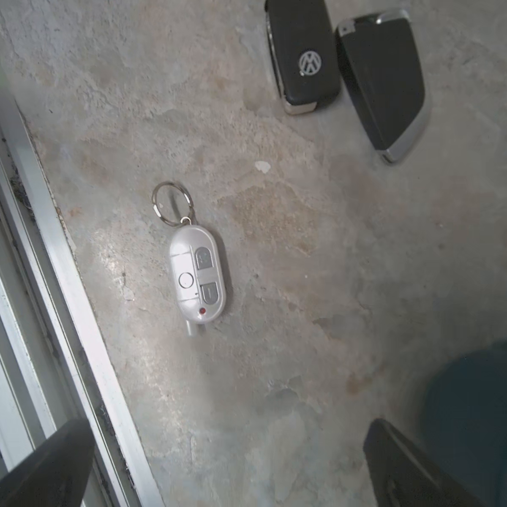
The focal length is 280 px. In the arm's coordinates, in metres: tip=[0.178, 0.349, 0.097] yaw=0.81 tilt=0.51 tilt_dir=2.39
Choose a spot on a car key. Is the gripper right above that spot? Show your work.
Car key: at (196, 271)
Spot straight below the gripper: (229, 357)
Error right in the picture ≈ -0.020 m
Error up in the picture ≈ 0.050 m
Picture right, in the arm's axes = (cos(yaw), sin(yaw)) = (cos(0.81), sin(0.81)) = (0.689, 0.724)
Picture up, in the arm's axes = (-sin(yaw), cos(yaw)) = (-0.724, 0.689)
Move = error right × picture right + error up × picture up = -0.020 × (0.689, 0.724) + 0.050 × (-0.724, 0.689) = (-0.050, 0.020) m
New position = tip + move = (0.178, 0.349) + (-0.050, 0.020) = (0.128, 0.369) m
Length of the move = √((-0.050)² + 0.020²) = 0.054 m
Lined up (within 0.02 m)? 0.054 ≥ 0.02, so no
